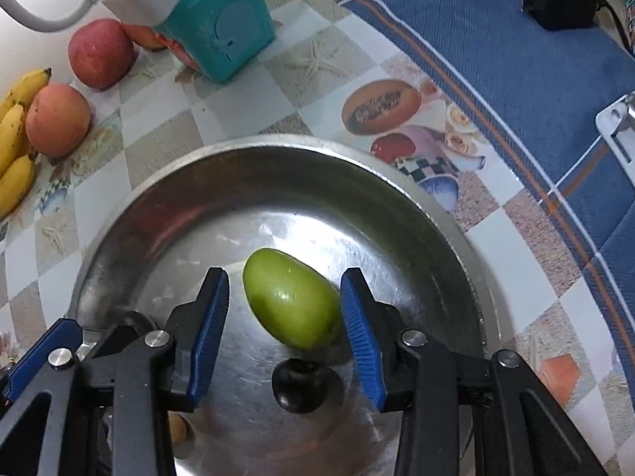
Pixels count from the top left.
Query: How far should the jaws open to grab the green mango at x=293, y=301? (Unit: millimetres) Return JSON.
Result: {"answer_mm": 35}
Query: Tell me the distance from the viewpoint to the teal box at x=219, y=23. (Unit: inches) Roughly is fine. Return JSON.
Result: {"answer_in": 8}
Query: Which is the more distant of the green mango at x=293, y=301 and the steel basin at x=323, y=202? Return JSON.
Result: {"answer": "steel basin"}
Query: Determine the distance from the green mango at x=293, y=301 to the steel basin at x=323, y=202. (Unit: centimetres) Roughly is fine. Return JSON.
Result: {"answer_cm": 6}
